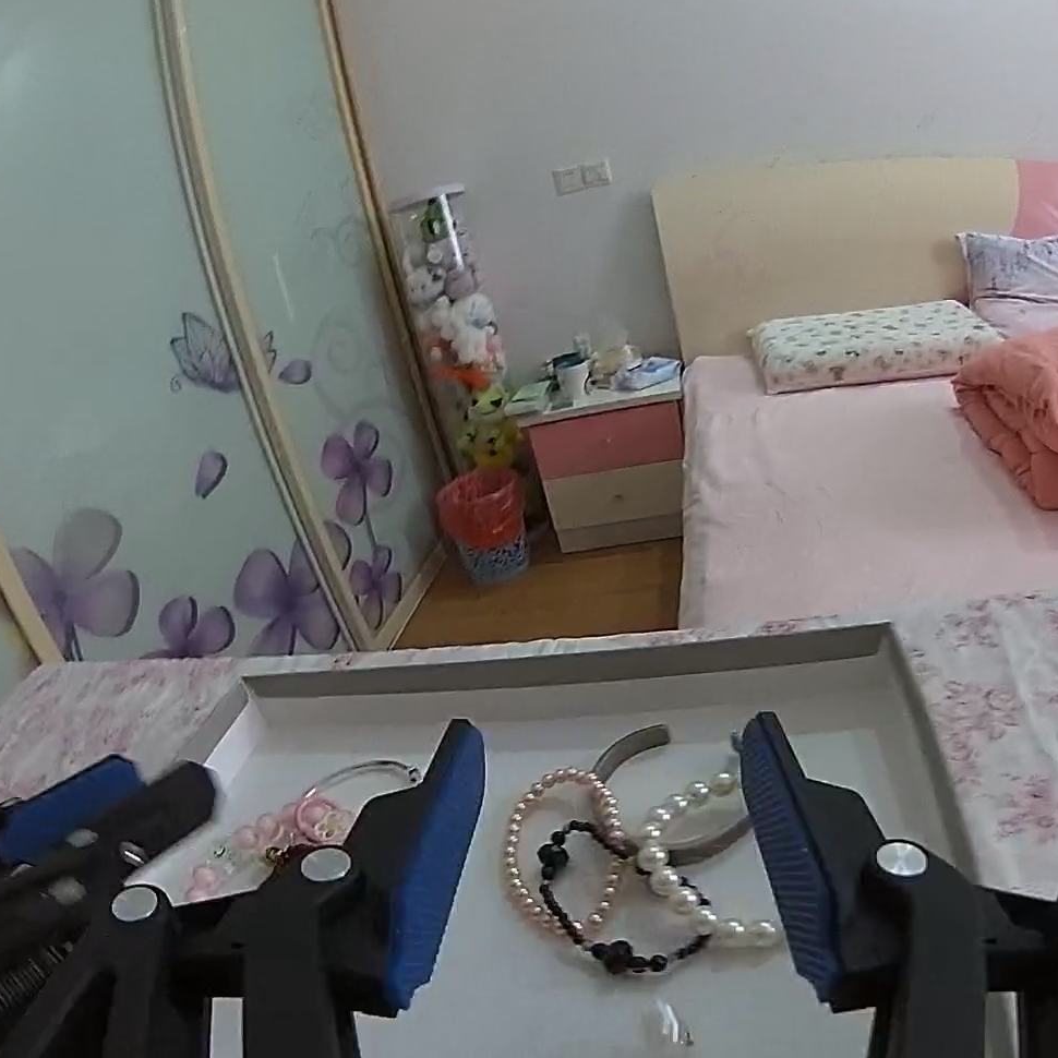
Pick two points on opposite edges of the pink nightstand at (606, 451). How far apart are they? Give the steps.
True size ≈ 46.3 cm
Endpoints: (597, 390), (621, 544)
Size in pixels = sqrt((621 - 597)^2 + (544 - 390)^2) = 156 px
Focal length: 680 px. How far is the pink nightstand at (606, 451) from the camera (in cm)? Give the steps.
Distance from the camera = focal length * true size / size in pixels = 680 * 46.3 / 156 = 201.8 cm
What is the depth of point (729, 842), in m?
0.219
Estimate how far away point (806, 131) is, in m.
1.689
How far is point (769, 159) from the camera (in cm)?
175.4
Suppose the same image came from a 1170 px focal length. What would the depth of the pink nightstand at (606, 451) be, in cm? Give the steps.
Distance from the camera = focal length * true size / size in pixels = 1170 * 46.3 / 156 = 347.2 cm
